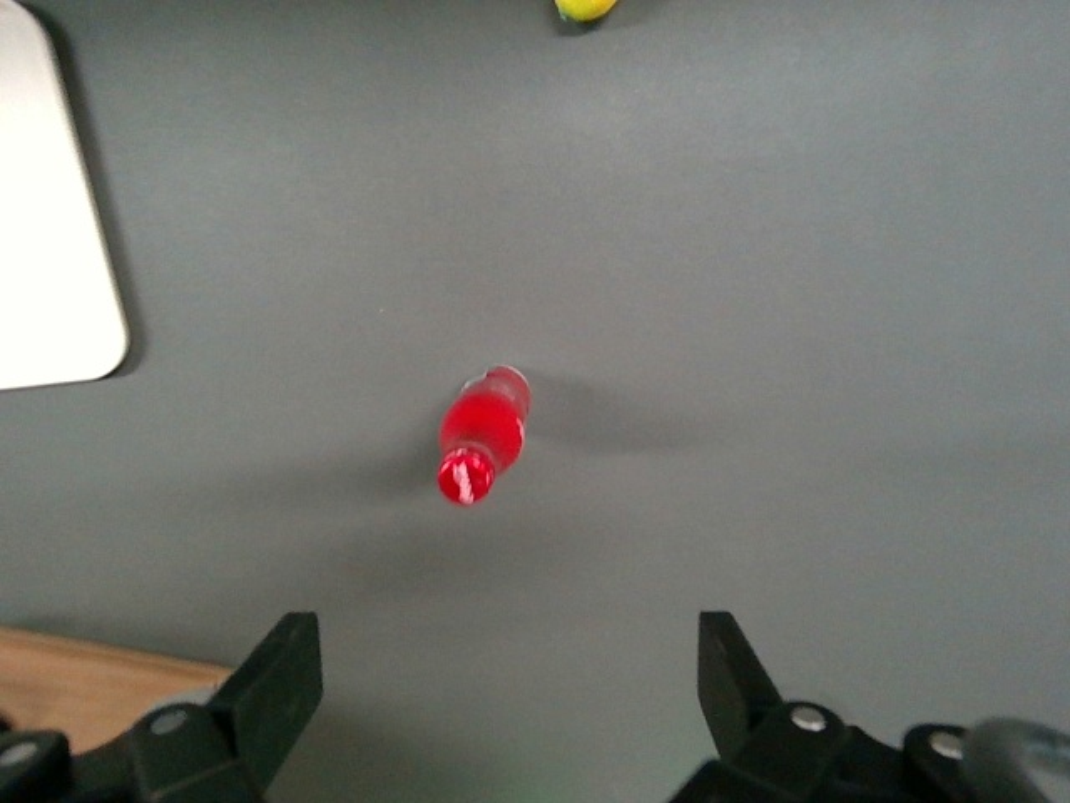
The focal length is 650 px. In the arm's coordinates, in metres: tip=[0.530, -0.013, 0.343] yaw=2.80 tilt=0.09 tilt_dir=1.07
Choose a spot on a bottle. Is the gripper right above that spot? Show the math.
Bottle: at (484, 430)
Where the gripper would land: (538, 375)
Gap right in the image ≈ -0.026 m
Gap up in the image ≈ -0.005 m
Image right, in the arm's axes = (cos(yaw), sin(yaw)) = (cos(2.80), sin(2.80)) = (-0.942, 0.335)
Image up, in the arm's axes = (-sin(yaw), cos(yaw)) = (-0.335, -0.942)
Move = gap right × image right + gap up × image up = -0.026 × (-0.942, 0.335) + (-0.005) × (-0.335, -0.942) = (0.026, -0.004) m
Target = tip + move = (0.530, -0.013) + (0.026, -0.004) = (0.556, -0.017) m
Distance to move = √(0.026² + (-0.004)²) = 0.026 m
Lined up (within 0.02 m)? 0.026 ≥ 0.02, so no
